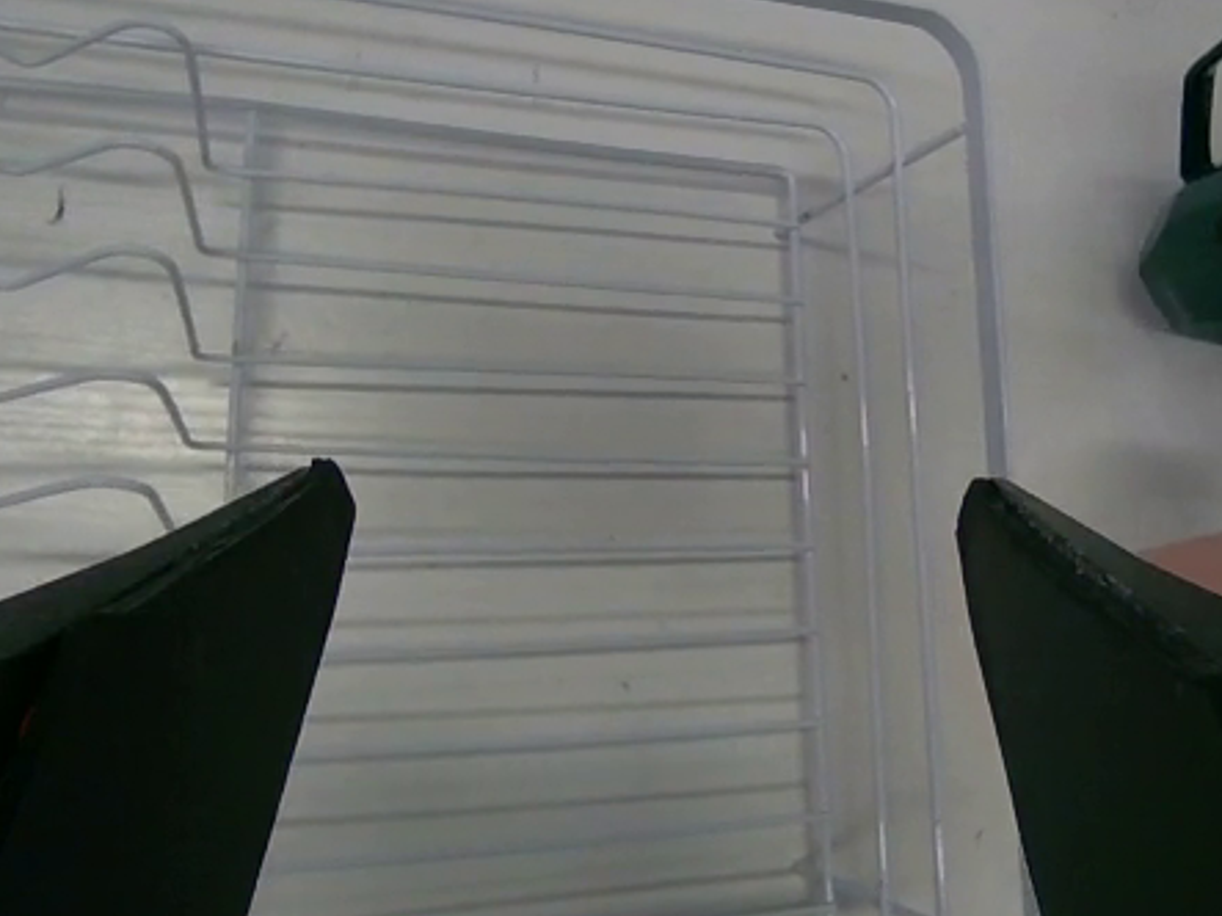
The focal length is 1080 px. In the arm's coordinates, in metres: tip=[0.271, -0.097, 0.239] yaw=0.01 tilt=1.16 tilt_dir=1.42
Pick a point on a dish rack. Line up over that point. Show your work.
Dish rack: at (597, 249)
Where the gripper would land: (439, 579)
Offset right in the image ~ 0.048 m
Offset up in the image ~ 0.122 m
Image right, in the arm's axes = (cos(yaw), sin(yaw)) = (cos(0.01), sin(0.01)) = (1.000, 0.010)
Image up, in the arm's axes = (-sin(yaw), cos(yaw)) = (-0.010, 1.000)
Move = offset right * image right + offset up * image up = 0.048 * (1.000, 0.010) + 0.122 * (-0.010, 1.000) = (0.047, 0.122) m
Goal = tip + move = (0.271, -0.097) + (0.047, 0.122) = (0.318, 0.025) m
Length of the move = sqrt(0.047**2 + 0.122**2) = 0.131 m
Lined up before the move (within 0.02 m)? 0.131 >= 0.02, so no
